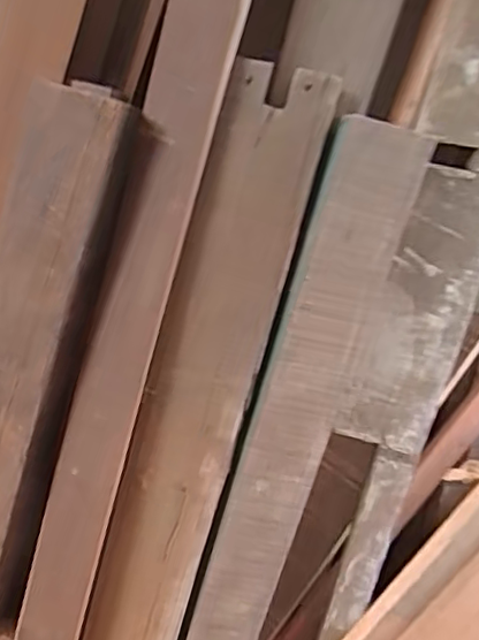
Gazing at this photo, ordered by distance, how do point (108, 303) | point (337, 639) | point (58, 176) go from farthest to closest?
point (337, 639) → point (108, 303) → point (58, 176)

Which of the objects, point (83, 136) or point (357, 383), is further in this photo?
point (357, 383)

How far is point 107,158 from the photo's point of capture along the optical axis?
0.895 m

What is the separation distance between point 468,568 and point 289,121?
700 millimetres

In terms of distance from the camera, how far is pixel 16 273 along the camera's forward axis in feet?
2.958

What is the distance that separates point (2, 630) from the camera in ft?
3.343

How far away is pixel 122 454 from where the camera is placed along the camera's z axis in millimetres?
934

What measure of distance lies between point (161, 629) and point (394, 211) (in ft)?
2.165

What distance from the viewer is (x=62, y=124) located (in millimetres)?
838

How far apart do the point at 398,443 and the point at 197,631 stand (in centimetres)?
40.0

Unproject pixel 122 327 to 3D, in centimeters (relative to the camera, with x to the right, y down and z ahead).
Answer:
(-16.2, 1.1, 93.4)

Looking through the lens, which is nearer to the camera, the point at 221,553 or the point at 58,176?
the point at 58,176

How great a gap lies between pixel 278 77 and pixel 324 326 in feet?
0.995

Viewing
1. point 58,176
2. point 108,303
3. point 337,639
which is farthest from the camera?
point 337,639

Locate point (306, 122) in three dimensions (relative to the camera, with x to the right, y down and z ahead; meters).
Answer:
(0.073, -0.233, 0.890)

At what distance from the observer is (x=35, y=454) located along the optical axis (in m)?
1.001

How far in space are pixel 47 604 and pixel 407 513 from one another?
58.6 centimetres

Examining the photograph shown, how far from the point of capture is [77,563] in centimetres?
97.6

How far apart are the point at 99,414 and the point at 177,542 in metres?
0.214

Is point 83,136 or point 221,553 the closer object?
point 83,136

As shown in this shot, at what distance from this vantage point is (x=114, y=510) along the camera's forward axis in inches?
37.45

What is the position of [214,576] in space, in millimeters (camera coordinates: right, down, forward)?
(-36, 370, 966)

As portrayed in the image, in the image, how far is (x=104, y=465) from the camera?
3.086ft
